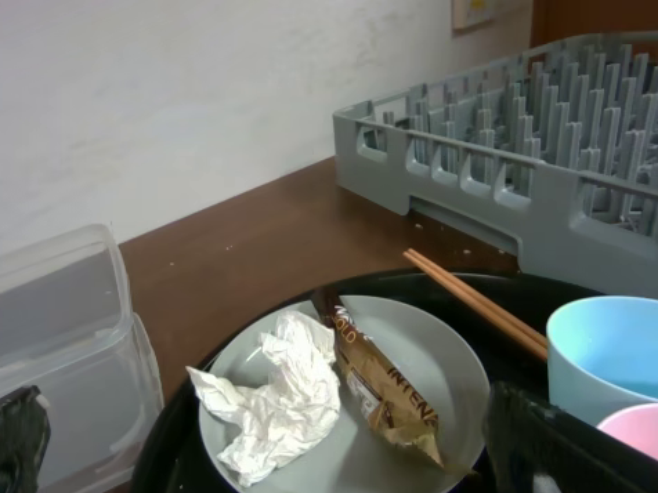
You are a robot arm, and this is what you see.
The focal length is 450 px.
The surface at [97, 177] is 9.7 cm above the table.
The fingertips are 18.0 cm off the table.
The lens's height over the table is 25.5 cm.
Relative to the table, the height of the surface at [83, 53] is 24.2 cm.
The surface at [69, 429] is 5.2 cm above the table.
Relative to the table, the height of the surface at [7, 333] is 3.8 cm.
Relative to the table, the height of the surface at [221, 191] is 1.5 cm.
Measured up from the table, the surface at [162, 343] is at 0.0 cm.
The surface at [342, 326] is 4.0 cm above the table.
